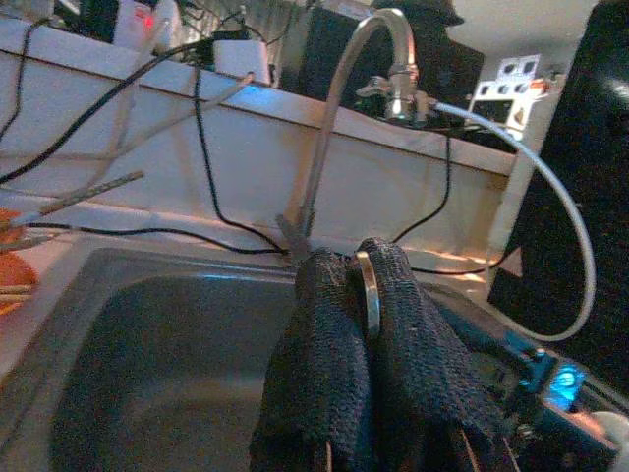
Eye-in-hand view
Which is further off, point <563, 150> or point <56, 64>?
Point <563, 150>
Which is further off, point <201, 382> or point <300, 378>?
Point <201, 382>
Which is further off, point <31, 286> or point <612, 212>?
Point <612, 212>
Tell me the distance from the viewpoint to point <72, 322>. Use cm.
33.2 cm
